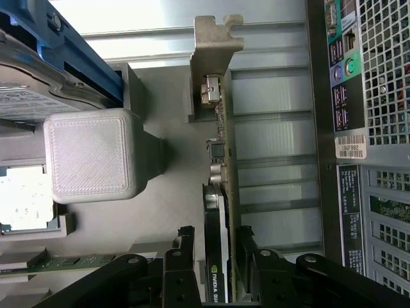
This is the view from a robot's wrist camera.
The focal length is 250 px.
Relative to the camera, the pale grey printed block at <90, 155> sits at a depth of 76 millimeters.
The long green memory stick at <61, 261> is at a depth of 203 millimeters.
In this image, the depth of point <117, 147> is roughly 77 millimeters.
